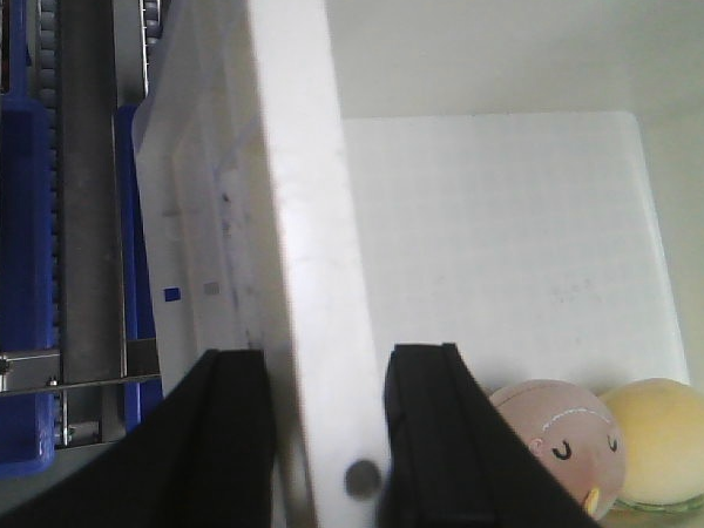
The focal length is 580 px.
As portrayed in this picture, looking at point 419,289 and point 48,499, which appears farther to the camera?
point 419,289

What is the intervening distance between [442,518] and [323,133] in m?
0.07

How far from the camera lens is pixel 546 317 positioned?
1.295 feet

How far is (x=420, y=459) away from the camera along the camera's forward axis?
0.267ft

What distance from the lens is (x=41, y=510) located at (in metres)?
0.07

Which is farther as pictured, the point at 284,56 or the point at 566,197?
the point at 566,197

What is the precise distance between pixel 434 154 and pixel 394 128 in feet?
0.10

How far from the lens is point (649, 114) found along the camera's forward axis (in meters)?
0.43

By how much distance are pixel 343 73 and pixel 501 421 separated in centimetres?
24.7

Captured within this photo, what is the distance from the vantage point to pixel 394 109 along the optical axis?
0.35 metres

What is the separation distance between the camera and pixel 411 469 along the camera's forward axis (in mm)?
80

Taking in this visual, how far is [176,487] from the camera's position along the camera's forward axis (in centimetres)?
7.6

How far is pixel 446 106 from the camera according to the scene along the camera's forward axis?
0.36 meters

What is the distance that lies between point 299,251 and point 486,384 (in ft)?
0.99

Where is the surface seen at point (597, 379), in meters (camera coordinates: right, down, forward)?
(0.166, 0.078, 0.405)

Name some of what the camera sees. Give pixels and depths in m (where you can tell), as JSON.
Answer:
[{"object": "roller rack", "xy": [49, 195]}, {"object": "pink ball", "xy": [563, 442], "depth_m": 0.287}]

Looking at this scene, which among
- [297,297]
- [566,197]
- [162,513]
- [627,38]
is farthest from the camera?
[566,197]

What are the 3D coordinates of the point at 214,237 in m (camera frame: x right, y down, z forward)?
(-0.046, -0.009, 0.191)
